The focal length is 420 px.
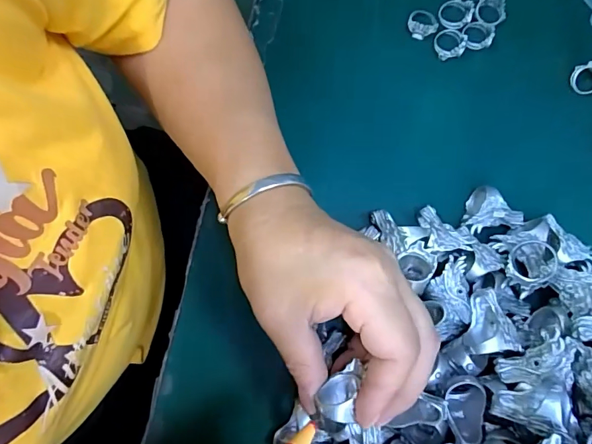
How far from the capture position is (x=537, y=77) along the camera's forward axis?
300 millimetres

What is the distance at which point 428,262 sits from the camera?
0.24 m

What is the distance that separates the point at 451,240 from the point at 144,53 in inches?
8.36

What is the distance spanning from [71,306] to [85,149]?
77 millimetres

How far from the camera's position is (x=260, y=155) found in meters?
0.22

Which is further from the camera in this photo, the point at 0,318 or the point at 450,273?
the point at 450,273

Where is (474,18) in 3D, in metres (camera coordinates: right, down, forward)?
(0.130, -0.148, 0.302)

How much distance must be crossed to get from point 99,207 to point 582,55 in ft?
1.09

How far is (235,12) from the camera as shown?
26.6cm

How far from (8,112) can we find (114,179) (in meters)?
0.06

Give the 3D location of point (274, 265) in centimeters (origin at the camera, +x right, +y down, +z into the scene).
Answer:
(-1.0, 2.0, 19.3)

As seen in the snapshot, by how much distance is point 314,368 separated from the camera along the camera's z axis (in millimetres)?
203

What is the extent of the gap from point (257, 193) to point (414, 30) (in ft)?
0.61

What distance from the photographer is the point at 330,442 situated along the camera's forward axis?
0.785ft

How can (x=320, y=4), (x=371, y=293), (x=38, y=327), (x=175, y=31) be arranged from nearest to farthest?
1. (x=371, y=293)
2. (x=38, y=327)
3. (x=175, y=31)
4. (x=320, y=4)

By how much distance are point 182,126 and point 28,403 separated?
0.15 m

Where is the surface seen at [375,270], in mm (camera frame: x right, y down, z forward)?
(34, 21, 180)

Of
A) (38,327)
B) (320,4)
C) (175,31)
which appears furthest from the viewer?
(320,4)

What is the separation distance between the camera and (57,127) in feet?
0.58

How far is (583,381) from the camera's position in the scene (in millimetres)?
203

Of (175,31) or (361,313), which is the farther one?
(175,31)

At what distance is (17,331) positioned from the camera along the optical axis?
193mm

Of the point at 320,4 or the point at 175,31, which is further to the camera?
the point at 320,4
